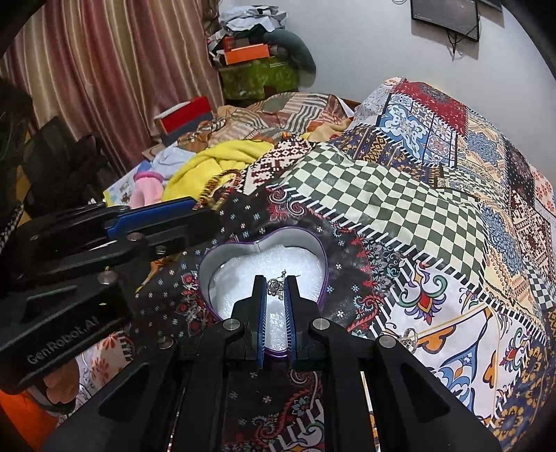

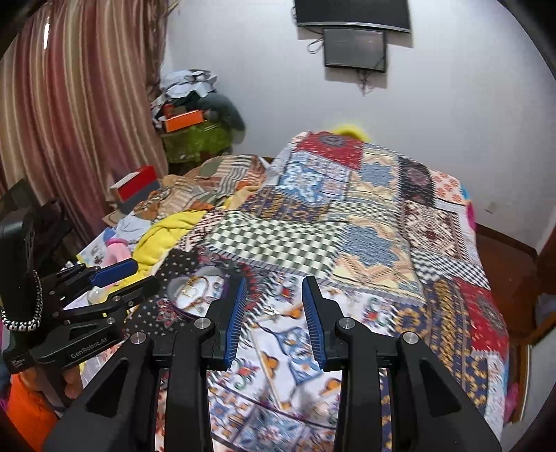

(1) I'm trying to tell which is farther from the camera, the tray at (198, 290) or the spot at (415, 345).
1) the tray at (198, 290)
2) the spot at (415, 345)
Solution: 1) the tray at (198, 290)
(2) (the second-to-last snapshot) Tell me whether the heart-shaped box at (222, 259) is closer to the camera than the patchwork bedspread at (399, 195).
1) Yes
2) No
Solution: 1) Yes
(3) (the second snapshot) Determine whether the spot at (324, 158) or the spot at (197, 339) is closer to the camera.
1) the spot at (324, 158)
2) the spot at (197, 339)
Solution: 2) the spot at (197, 339)
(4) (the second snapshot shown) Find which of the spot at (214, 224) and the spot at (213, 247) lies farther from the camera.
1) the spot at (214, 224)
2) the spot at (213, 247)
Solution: 1) the spot at (214, 224)
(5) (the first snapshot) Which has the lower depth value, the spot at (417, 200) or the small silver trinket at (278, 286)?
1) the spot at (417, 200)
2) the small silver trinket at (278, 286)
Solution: 2) the small silver trinket at (278, 286)
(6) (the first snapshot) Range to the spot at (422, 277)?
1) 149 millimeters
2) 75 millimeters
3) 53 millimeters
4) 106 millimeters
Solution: 1) 149 millimeters
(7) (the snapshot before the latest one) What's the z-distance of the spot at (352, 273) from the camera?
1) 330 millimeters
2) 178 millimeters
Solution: 2) 178 millimeters
